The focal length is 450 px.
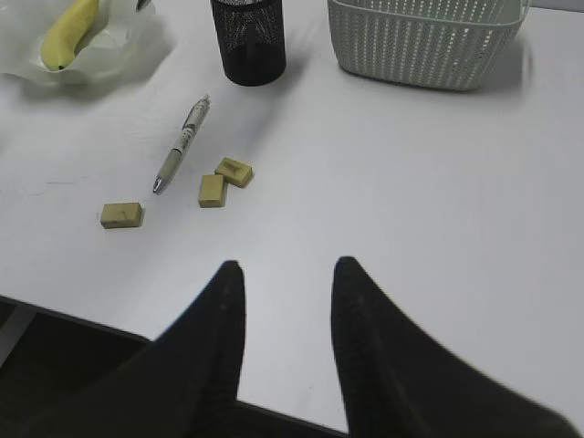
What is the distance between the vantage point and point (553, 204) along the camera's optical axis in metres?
0.383

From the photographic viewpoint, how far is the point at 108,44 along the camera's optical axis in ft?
1.872

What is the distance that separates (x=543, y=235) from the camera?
1.200 ft

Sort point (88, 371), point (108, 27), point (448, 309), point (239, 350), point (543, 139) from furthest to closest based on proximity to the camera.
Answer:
1. point (88, 371)
2. point (108, 27)
3. point (543, 139)
4. point (448, 309)
5. point (239, 350)

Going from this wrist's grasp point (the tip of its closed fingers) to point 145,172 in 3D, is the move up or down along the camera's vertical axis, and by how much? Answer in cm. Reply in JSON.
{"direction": "up", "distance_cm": 5.5}

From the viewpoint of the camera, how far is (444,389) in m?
0.065

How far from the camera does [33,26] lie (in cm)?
56.8

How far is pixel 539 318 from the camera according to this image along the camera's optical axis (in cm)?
32.4

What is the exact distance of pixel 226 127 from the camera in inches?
18.32

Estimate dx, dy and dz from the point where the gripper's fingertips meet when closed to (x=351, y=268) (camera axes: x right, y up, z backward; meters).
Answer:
(0.016, 0.009, 0.010)

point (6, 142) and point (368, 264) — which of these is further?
point (6, 142)

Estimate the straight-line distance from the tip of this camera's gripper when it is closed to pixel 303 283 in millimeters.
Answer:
232

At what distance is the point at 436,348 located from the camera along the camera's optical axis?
7.9 cm

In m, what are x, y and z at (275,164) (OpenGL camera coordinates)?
(-0.018, 0.036, -0.429)

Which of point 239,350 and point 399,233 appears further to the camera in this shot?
point 399,233

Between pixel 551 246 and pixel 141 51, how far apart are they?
1.616ft

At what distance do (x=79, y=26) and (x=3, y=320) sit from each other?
0.844 metres

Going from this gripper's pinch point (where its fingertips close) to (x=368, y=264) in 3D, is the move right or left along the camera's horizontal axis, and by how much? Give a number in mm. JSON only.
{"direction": "right", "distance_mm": 60}

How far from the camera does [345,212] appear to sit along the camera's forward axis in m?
0.390

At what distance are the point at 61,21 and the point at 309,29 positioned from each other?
11.90 inches

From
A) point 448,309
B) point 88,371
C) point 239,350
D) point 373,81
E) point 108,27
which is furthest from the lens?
point 88,371

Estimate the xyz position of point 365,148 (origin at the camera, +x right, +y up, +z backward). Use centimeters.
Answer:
(7.0, 5.3, -43.6)

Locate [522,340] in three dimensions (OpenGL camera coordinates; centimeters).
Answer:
(16.0, -9.7, -31.6)

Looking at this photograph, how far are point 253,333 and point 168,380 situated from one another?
27.0 centimetres

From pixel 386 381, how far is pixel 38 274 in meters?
0.375

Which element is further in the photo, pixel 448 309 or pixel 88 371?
pixel 88 371

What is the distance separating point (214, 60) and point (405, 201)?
29.3 cm
